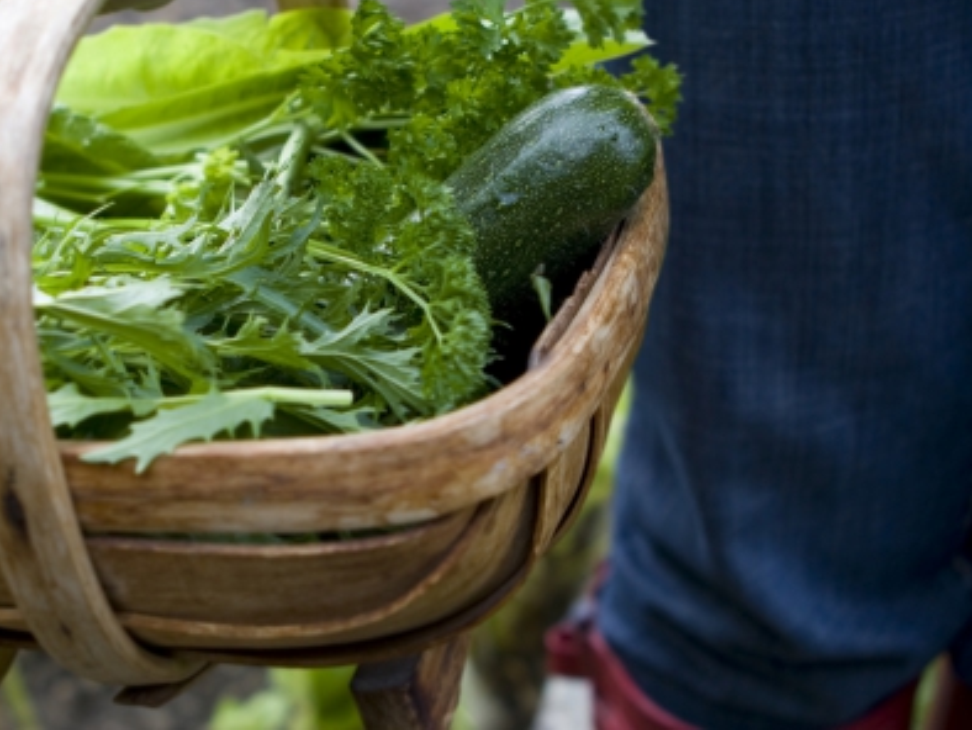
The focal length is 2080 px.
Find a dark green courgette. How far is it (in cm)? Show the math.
Pixel: (553, 186)
Edge pixels: (479, 274), (630, 94)
Size in the image = √((630 - 479)² + (274 - 94)²) = 235 px
Real size ≈ 7.7 cm
Distance from the camera = focal length · real size / size in the image = 2080 · 7.7 / 235 = 68.2 cm
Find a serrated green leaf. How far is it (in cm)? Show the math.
Pixel: (186, 427)
Edge pixels: (85, 459), (270, 400)
Size in the image = √((270 - 85)² + (459 - 400)²) = 194 px
Real size ≈ 5.4 cm
Distance from the camera = focal length · real size / size in the image = 2080 · 5.4 / 194 = 57.9 cm
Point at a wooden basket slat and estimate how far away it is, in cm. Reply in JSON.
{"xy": [171, 617], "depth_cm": 59.6}
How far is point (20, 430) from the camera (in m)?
0.558
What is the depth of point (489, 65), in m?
0.714
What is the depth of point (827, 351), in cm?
85.5
